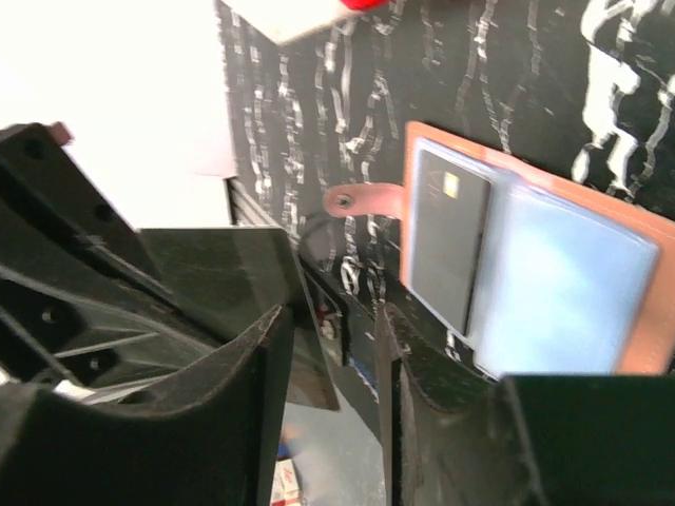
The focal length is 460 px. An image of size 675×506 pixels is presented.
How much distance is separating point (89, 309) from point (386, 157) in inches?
7.27

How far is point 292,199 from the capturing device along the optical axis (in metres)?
0.476

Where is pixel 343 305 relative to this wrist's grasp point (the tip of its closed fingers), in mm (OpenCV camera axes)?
(8, 28, 265)

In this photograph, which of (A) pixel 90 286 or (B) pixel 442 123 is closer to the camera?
(A) pixel 90 286

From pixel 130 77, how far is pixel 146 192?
160 mm

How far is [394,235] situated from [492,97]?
0.121 meters

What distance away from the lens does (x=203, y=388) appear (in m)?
0.077

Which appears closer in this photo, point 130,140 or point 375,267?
point 375,267

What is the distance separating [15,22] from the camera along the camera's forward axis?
54.6 centimetres

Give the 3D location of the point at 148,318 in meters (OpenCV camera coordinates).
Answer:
(-0.068, 0.024, 0.167)

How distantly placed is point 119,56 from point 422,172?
53.3cm

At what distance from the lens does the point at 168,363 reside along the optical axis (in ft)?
0.614

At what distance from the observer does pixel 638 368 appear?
14.8 cm

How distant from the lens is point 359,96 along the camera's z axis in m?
0.301

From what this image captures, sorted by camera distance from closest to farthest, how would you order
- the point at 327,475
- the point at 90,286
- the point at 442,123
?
the point at 90,286 < the point at 442,123 < the point at 327,475

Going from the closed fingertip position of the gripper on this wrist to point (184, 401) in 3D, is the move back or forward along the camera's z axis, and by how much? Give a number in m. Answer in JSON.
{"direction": "back", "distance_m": 0.081}

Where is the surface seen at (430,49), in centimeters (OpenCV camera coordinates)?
(4.6, -10.1, 22.5)

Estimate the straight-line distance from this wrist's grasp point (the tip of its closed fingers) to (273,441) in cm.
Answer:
4.6

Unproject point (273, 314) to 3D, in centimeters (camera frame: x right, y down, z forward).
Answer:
(-1.8, 1.7, 13.0)

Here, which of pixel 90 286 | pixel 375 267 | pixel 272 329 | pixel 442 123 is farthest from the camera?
pixel 375 267

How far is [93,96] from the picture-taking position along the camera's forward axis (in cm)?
60.8

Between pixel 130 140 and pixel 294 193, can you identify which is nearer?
pixel 294 193

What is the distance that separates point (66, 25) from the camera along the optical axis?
56.6cm

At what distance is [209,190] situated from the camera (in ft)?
2.386

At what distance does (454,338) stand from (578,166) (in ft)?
0.423

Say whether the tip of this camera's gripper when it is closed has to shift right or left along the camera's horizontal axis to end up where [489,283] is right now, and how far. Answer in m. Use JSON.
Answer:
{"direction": "right", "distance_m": 0.072}

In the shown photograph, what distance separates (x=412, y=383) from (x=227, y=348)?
0.042 m
